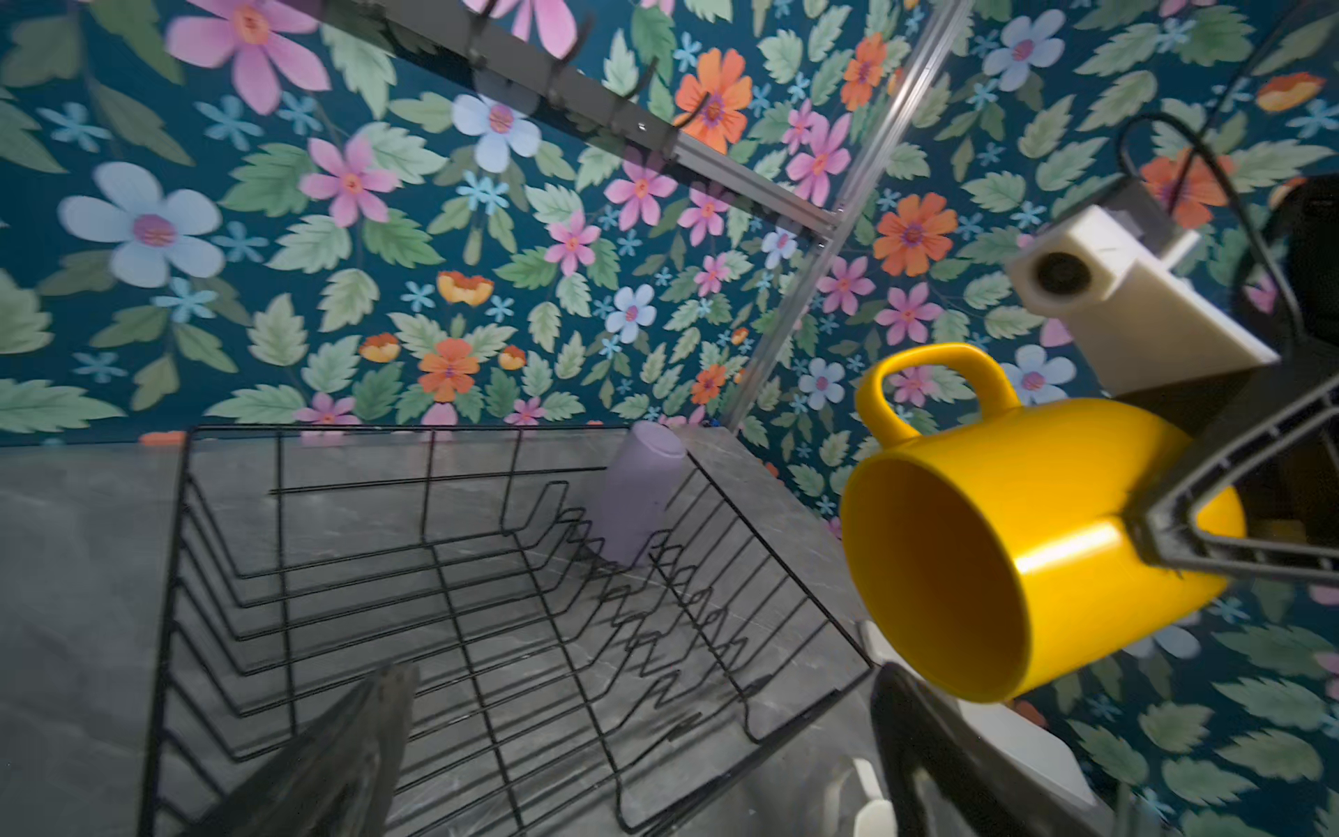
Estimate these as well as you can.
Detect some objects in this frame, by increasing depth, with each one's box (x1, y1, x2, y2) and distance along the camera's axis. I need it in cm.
- black wire dish rack: [139, 425, 872, 837], 39.7 cm
- purple cup: [587, 421, 686, 567], 46.9 cm

